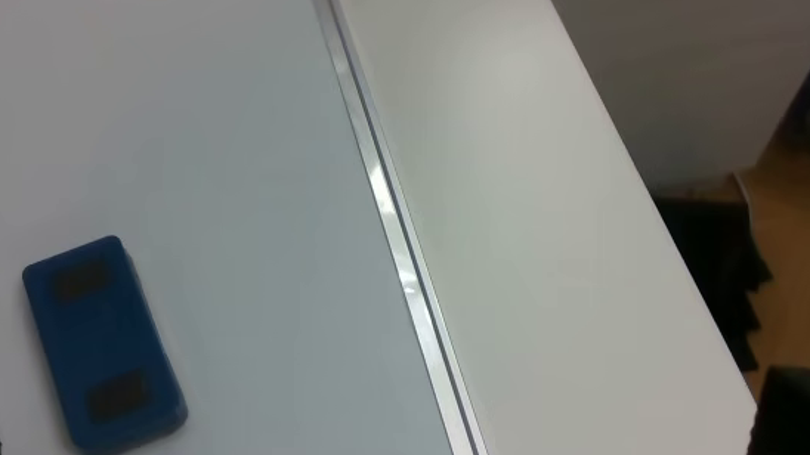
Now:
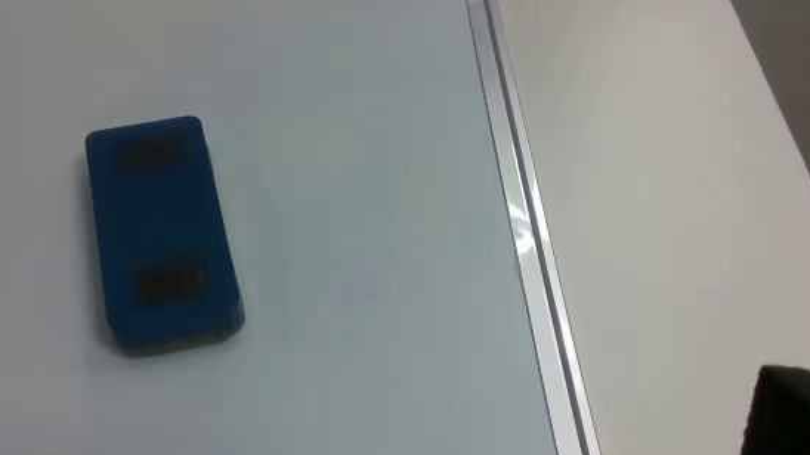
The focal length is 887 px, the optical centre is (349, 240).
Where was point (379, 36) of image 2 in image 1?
[264, 119]
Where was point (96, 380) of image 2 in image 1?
out of view
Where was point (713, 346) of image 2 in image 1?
[573, 363]
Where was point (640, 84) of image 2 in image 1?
[494, 130]
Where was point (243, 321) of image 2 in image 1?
[187, 414]
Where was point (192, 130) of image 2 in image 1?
[115, 251]
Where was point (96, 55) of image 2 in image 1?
[15, 181]
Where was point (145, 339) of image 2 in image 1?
[106, 448]
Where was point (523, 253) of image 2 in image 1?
[413, 307]
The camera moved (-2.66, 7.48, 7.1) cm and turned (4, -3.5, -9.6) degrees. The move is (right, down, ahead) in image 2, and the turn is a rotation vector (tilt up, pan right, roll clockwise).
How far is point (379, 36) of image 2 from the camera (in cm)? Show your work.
Same point in image 1: (264, 119)
Lens distortion: small
With the camera's turn undone = (264, 119) rotated by (-4, 3.5, 9.6) degrees = (335, 174)
Disparity in y = 174 - 36 = 138 px
Pixels from centre = 174 - 240 = -66 px
Depth = (focal length * move down - pixels from centre * move ahead) / disparity = (887 * 7.48 - (-66) * 7.1) / 138 = (6634.76 - (-468.6)) / 138 = 7103.36 / 138 = 51.5 cm
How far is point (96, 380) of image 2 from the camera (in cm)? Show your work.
Same point in image 1: out of view, so can't triangulate
Estimated depth ≈ 38.6 cm
